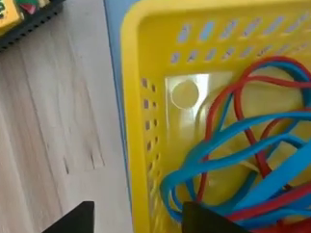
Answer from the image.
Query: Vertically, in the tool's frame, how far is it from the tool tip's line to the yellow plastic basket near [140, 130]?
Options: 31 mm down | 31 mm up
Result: 31 mm up
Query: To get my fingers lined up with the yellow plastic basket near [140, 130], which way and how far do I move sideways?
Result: 2 mm left.
